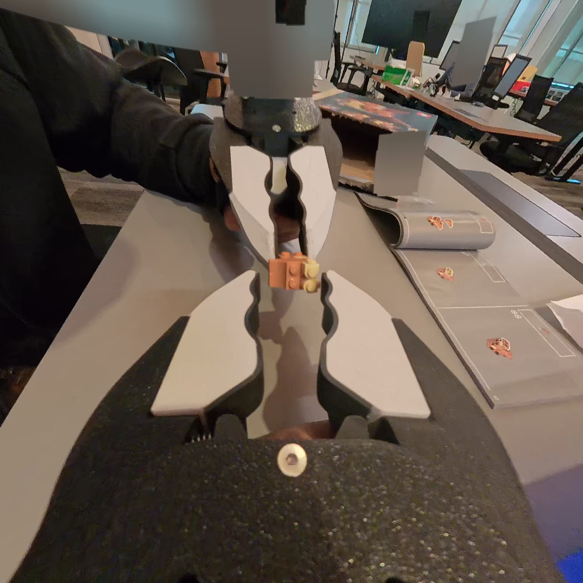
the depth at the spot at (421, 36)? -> 2559 mm
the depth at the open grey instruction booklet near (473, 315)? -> 249 mm
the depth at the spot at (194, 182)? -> 289 mm
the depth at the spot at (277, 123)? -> 178 mm
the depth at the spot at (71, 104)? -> 259 mm
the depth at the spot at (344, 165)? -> 479 mm
